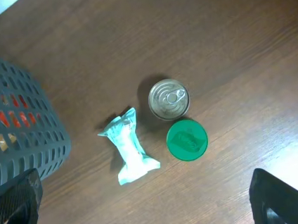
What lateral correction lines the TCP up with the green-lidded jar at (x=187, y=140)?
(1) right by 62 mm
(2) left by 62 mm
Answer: (1) right by 62 mm
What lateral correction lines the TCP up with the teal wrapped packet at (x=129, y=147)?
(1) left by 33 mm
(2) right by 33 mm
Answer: (1) left by 33 mm
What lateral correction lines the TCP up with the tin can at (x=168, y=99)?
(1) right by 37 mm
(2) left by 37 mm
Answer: (1) right by 37 mm
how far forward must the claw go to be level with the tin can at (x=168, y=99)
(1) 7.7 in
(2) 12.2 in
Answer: (2) 12.2 in
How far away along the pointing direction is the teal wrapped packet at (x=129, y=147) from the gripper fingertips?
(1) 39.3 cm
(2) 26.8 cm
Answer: (2) 26.8 cm
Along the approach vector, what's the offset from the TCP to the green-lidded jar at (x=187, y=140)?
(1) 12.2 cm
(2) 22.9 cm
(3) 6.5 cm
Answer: (2) 22.9 cm
